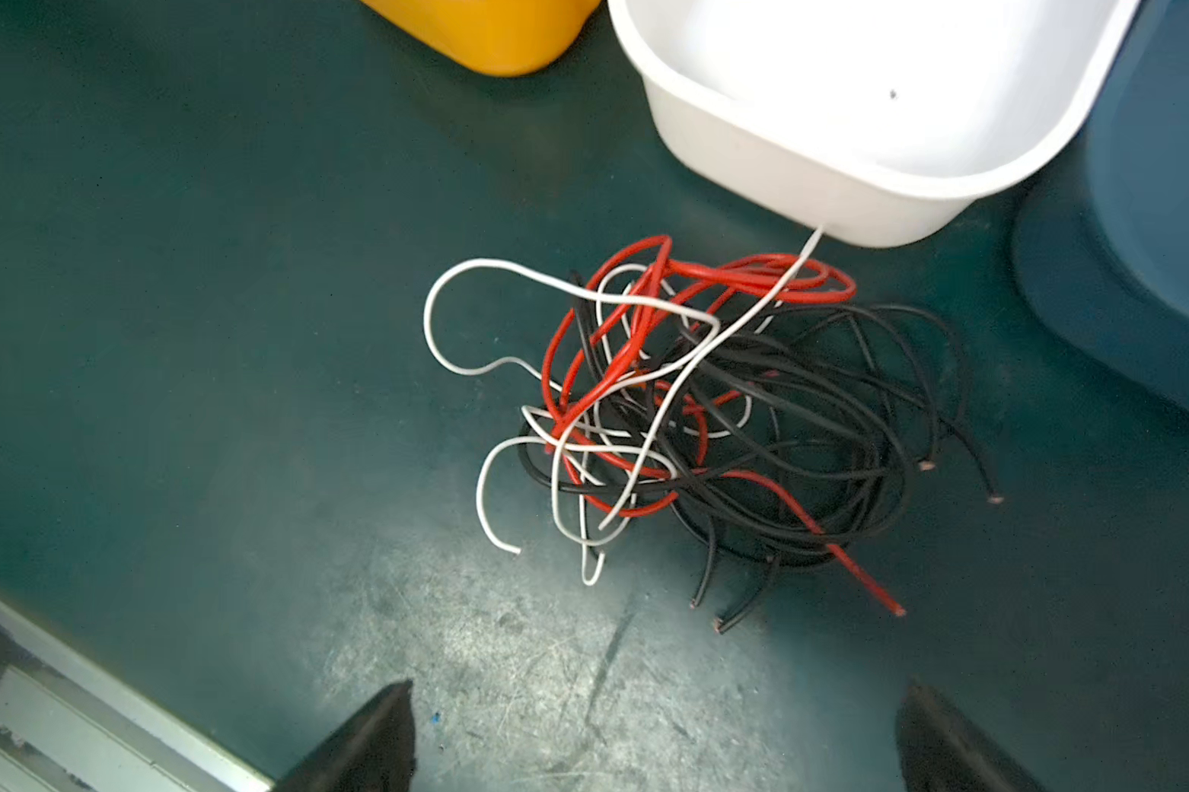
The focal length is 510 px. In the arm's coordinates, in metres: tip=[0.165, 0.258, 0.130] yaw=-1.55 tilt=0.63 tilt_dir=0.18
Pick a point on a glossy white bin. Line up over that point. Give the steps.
Glossy white bin: pixel (863, 100)
Going straight down, the gripper lands at: (686, 597)
Gap right in the picture ≈ 0.082 m
Gap up in the picture ≈ 0.202 m
Picture right, in the arm's axes = (cos(yaw), sin(yaw)) = (cos(-1.55), sin(-1.55)) = (0.021, -1.000)
Picture up, in the arm's axes = (-sin(yaw), cos(yaw)) = (1.000, 0.021)
Move = gap right × picture right + gap up × picture up = 0.082 × (0.021, -1.000) + 0.202 × (1.000, 0.021) = (0.204, -0.078) m
New position = tip + move = (0.165, 0.258) + (0.204, -0.078) = (0.369, 0.180) m
Distance to move = √(0.204² + (-0.078)²) = 0.218 m
Lined up already (within 0.02 m)? 0.218 ≥ 0.02, so no
